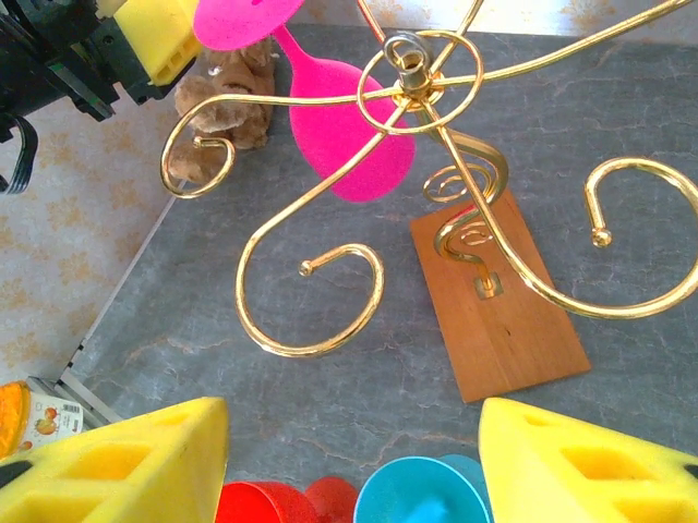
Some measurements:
Is the rack hub at [409, 82] more remote from the camera than the pink bowl at [344, 136]?
(A) Yes
(B) No
Answer: B
In this picture, how far from the camera is the point at [536, 217]?
(A) 82.8 cm
(B) 47.7 cm
Answer: B
Depth reading at the point at [642, 223]?
(A) 43.4 cm
(B) 25.6 cm
Answer: A
Give me the depth of the point at [543, 271].
(A) 25.6 cm
(B) 43.1 cm
(C) 15.2 cm
(D) 9.1 cm
Answer: B
Distance of the point at [538, 300] from the lens?
(A) 42.2 cm
(B) 78.1 cm
Answer: A
What's the distance between the rack hub at [409, 82] and the pink bowl at [344, 136]?
(A) 3.5 cm
(B) 6.3 cm
(C) 11.4 cm
(D) 20.6 cm
Answer: C
Out of the point at [376, 158] and the point at [340, 464], which one is the farther away?
(A) the point at [340, 464]
(B) the point at [376, 158]
Answer: A
Tell me how far into the scene the point at [361, 469] sits, measured from the camera.
(A) 194.0 cm
(B) 92.4 cm
(C) 44.0 cm
Answer: C
